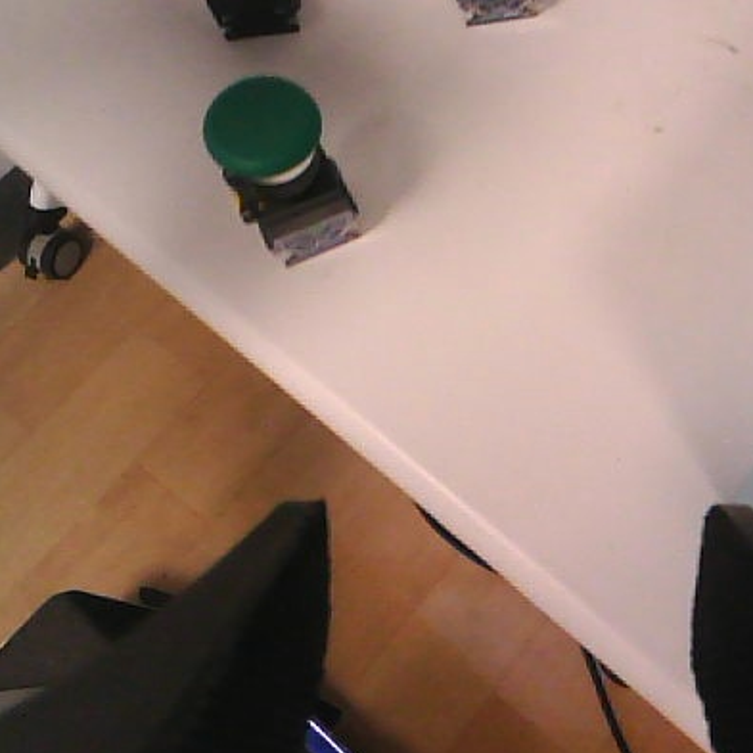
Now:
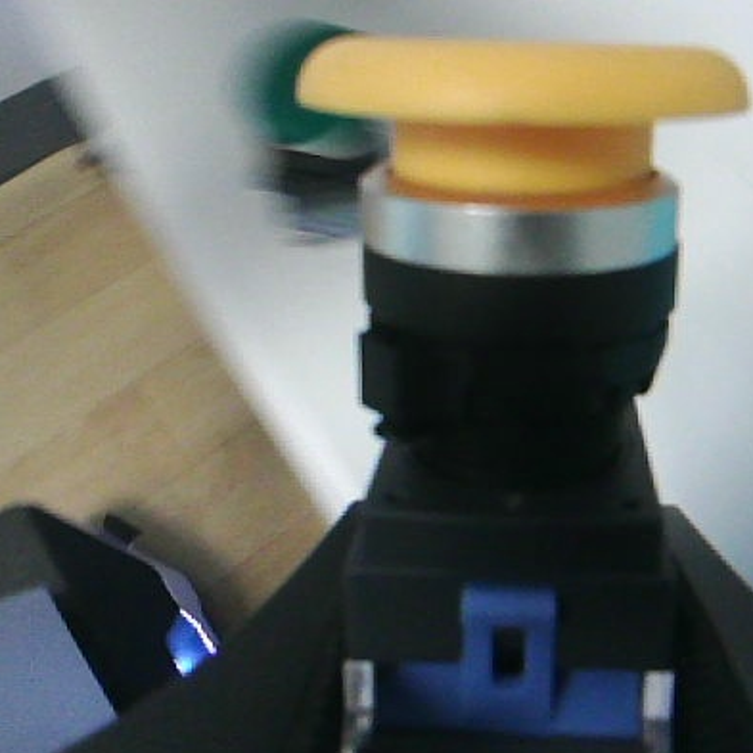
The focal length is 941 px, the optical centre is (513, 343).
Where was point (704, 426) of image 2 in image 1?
[650, 323]
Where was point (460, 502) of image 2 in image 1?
moved
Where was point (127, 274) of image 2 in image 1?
[99, 364]
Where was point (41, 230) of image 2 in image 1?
[6, 344]
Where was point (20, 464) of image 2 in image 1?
[45, 566]
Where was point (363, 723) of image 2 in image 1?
on the gripper
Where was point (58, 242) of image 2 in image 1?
[25, 350]
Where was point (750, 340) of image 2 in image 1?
[669, 246]
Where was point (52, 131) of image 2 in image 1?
out of view
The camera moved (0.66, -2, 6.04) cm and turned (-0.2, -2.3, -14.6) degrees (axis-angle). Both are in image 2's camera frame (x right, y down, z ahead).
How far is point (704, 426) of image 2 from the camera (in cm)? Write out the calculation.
In image 1: (650, 323)
Lens distortion: small
With the camera's turn undone = (650, 323) rotated by (0.2, 2.3, 14.6) degrees = (689, 360)
Disparity in y = 360 - 426 = -66 px
Pixels from centre = 360 - 343 = 17 px
Depth = (focal length · move down - pixels from centre · move ahead) / disparity = (941 · (-2) - 17 · 6.04) / (-66) = (-1882 - 102.68) / (-66) = -1984.68 / (-66) = 30.1 cm
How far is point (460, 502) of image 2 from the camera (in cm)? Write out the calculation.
In image 1: it moved, so can't triangulate
Estimated depth ≈ 8.9 cm
